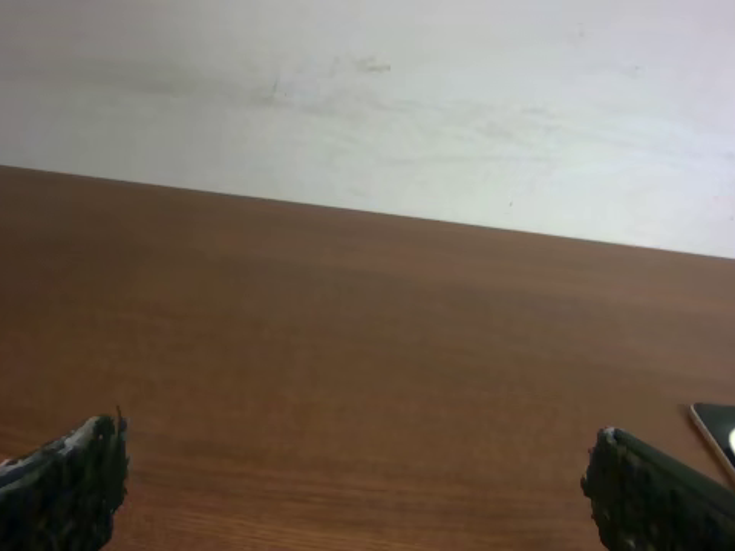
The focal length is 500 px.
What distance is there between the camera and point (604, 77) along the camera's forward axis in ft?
1.73

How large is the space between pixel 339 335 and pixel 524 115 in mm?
336

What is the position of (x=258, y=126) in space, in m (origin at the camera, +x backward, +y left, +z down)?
(-0.581, 0.128, -0.174)

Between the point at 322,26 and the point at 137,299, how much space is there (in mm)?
336

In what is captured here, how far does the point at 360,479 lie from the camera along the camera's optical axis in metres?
0.29

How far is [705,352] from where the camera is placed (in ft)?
1.43

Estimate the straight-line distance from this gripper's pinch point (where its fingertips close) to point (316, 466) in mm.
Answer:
215

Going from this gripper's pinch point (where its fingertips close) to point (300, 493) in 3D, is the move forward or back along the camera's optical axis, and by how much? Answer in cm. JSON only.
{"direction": "forward", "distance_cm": 18.0}

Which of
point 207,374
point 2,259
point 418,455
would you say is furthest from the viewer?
point 2,259

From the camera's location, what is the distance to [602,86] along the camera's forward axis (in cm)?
53.1

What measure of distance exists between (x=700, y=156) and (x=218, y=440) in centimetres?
58.3

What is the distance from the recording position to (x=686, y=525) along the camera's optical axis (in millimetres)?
68

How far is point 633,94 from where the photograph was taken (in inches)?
20.98

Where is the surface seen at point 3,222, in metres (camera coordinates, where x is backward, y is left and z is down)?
(-0.504, 0.372, -0.054)

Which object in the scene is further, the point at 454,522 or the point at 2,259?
the point at 2,259

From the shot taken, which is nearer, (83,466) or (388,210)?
(83,466)

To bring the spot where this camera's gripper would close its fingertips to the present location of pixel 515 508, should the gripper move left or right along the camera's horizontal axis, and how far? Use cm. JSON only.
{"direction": "right", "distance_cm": 8.5}

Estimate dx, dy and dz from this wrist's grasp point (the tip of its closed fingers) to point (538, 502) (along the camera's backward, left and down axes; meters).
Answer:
(-0.191, -0.100, 0.098)

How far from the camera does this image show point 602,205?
23.42 inches

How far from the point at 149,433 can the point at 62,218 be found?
338 millimetres

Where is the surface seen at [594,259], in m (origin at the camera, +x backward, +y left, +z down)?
(-0.573, -0.262, -0.018)

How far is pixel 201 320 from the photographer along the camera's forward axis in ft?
1.31

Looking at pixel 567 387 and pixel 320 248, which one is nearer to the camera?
pixel 567 387

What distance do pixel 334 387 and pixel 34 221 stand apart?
0.39m

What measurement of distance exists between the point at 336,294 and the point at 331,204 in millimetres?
199

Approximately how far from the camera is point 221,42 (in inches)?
21.17

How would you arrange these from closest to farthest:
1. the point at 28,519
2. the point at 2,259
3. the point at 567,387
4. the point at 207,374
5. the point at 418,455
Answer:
the point at 28,519
the point at 418,455
the point at 207,374
the point at 567,387
the point at 2,259
